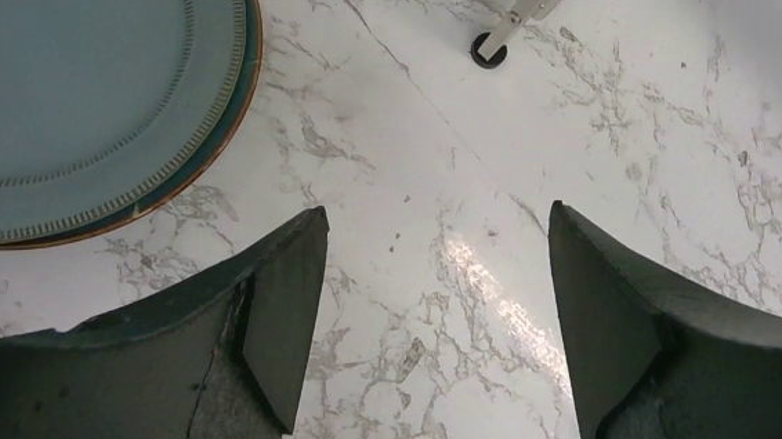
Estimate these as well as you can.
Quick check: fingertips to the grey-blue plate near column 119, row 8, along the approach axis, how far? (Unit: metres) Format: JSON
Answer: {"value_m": 0.160}
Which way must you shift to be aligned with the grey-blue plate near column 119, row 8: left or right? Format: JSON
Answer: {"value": "left"}
